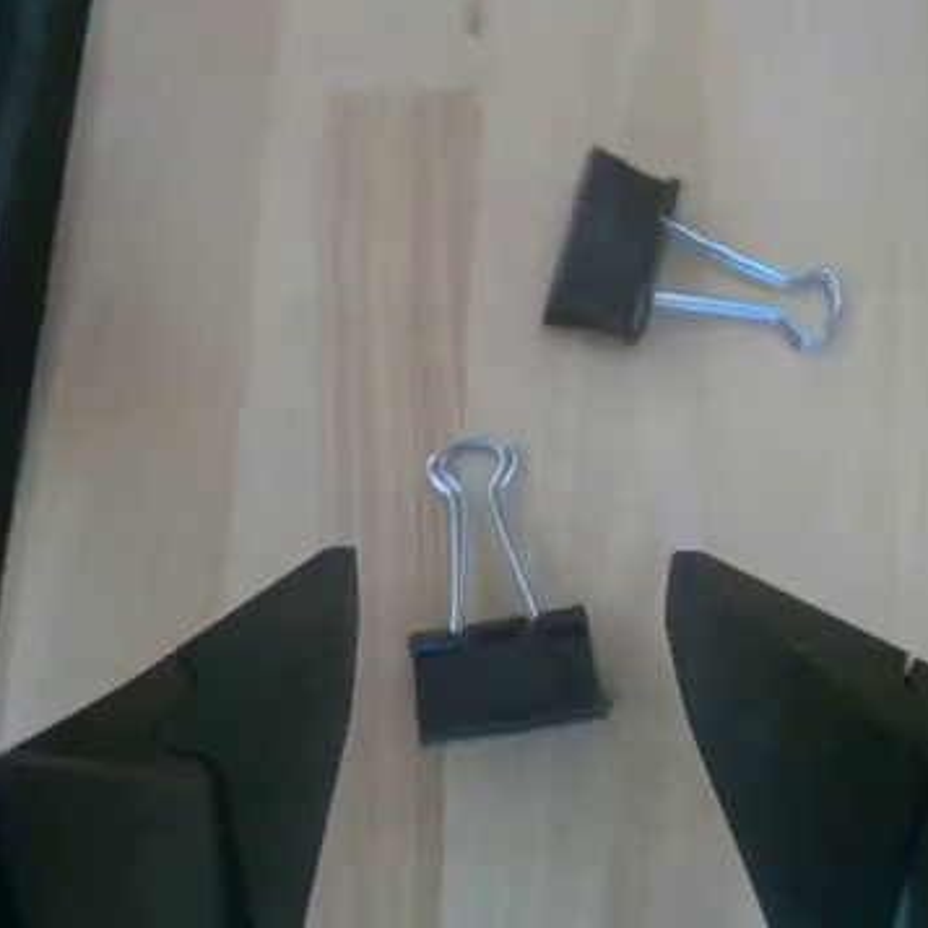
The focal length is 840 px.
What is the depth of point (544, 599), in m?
0.16
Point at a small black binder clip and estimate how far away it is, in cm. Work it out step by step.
Location: (606, 295)
Edges: (568, 234), (843, 311)
Size in pixels = √((843 − 568)² + (311 − 234)²) = 286 px
Real size ≈ 5.6 cm
Depth = focal length × real size / size in pixels = 840 × 5.6 / 286 = 16.4 cm
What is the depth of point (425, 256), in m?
0.18
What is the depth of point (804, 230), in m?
0.17
